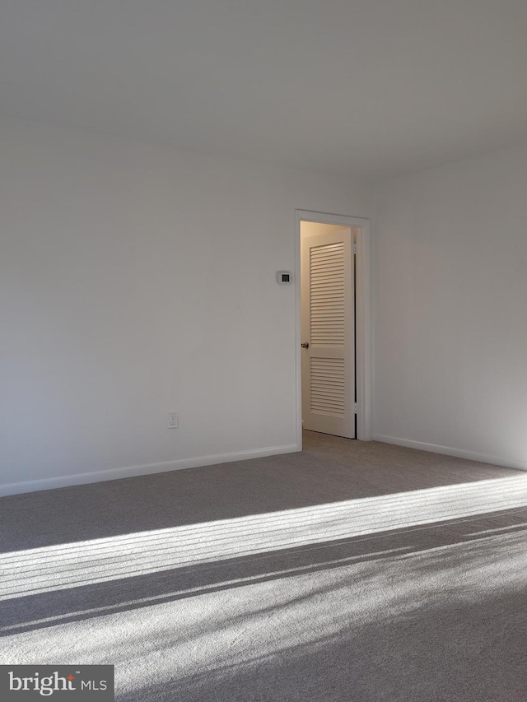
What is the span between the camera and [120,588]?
2727 mm

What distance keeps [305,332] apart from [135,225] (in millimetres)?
2584

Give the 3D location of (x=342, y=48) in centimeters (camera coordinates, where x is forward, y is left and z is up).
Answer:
(322, -41, 156)

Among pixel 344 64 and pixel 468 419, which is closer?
pixel 344 64

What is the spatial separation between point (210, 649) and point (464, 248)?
4059 mm

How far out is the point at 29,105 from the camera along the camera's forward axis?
3.99 meters

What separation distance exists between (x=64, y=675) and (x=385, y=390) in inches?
176

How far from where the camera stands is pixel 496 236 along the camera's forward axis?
4996mm

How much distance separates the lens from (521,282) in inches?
190

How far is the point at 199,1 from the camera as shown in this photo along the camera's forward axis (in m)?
2.75

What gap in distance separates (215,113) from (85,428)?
2374 mm

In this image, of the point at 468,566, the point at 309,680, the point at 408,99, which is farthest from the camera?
the point at 408,99

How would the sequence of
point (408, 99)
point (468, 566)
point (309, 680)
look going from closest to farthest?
point (309, 680) < point (468, 566) < point (408, 99)

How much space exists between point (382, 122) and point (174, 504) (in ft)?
9.64

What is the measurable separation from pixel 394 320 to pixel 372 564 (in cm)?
332

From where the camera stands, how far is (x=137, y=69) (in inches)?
136

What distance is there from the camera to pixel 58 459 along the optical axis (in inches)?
174

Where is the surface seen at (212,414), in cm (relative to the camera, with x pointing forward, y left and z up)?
(513, 42, -52)

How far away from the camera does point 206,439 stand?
16.8 feet

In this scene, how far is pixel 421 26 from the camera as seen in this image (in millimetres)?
2998

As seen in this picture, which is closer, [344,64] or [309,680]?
[309,680]

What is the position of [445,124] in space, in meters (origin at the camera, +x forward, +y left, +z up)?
(4.39, -1.27, 1.59)

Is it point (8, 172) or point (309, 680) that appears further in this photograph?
point (8, 172)
